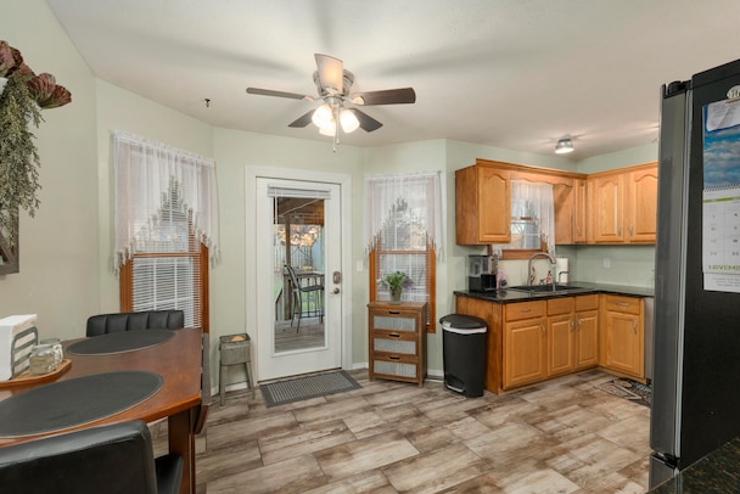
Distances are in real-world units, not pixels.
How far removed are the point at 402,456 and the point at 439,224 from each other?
2191mm

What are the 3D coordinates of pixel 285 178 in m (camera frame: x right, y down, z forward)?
(-0.90, -0.73, 3.48)

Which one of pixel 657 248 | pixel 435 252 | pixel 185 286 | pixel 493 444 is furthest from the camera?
pixel 435 252

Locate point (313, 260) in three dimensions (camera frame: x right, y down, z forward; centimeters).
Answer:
(-64, 16, 370)

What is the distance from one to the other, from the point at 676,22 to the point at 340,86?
1.78 meters

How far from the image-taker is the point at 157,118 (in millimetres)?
2634

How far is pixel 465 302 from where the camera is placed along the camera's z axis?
11.5 feet

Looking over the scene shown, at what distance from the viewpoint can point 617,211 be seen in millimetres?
3742

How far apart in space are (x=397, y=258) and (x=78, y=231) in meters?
2.73

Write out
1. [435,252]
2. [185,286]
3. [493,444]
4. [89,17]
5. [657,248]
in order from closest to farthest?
[657,248] < [89,17] < [493,444] < [185,286] < [435,252]

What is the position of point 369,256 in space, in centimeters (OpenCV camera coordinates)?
(0, 10, 379)

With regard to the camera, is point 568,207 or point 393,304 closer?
point 393,304

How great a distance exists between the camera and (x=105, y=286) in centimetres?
235

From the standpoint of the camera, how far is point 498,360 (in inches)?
123

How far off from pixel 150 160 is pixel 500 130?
318cm

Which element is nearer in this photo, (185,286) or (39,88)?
(39,88)

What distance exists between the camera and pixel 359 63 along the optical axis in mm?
2073

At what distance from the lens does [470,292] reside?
357 centimetres

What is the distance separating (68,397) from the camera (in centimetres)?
101

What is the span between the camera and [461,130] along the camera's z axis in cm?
331

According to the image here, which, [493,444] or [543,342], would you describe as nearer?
[493,444]

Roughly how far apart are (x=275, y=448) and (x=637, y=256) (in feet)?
14.2

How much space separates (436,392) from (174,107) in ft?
11.4
